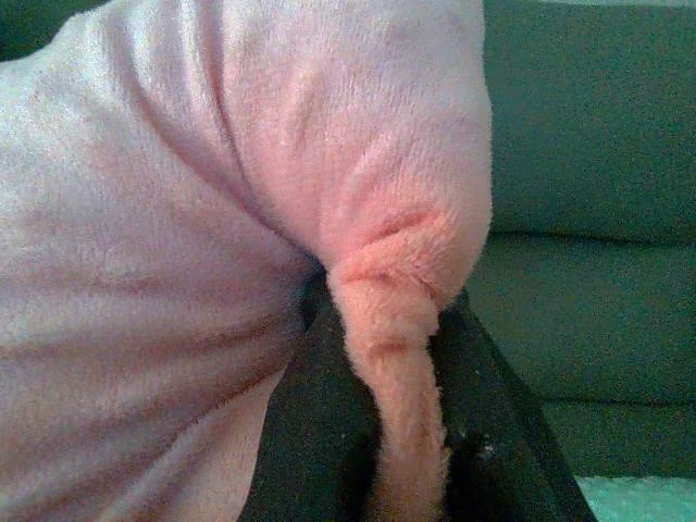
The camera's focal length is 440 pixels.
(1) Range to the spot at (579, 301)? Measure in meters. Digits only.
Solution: 0.596
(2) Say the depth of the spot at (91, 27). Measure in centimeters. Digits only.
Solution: 9.5
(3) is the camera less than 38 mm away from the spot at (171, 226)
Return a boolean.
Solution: False
